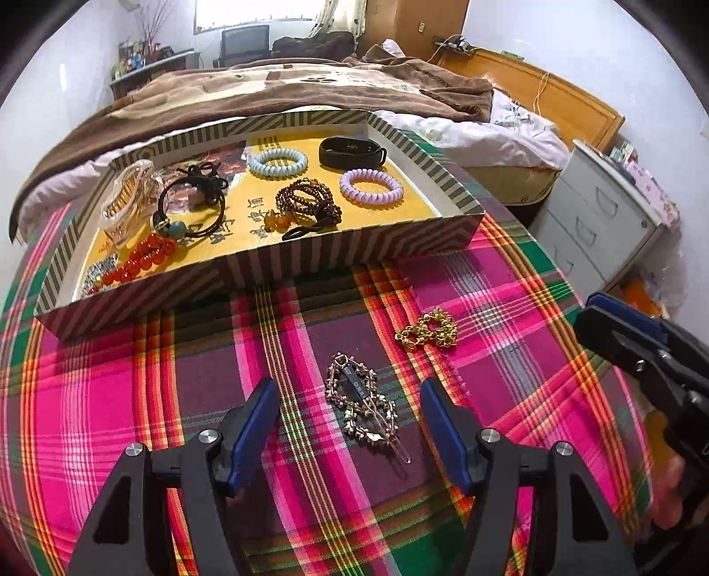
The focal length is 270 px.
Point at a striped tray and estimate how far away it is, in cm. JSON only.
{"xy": [309, 262], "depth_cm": 14.9}
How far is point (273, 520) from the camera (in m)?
0.089
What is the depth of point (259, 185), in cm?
20.5
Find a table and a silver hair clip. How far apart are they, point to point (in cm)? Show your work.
Table: at (132, 398), depth ~ 10.6 cm
Silver hair clip: at (361, 401), depth ~ 12.4 cm
Gap in the image plane ~ 12.3 cm
Depth gap = 12.4 - 10.6 = 1.8 cm
Straight-line distance = sqrt(gap in the image plane**2 + depth gap**2) = sqrt(12.3**2 + 1.8**2) = 12.4 cm
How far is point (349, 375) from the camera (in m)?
0.131
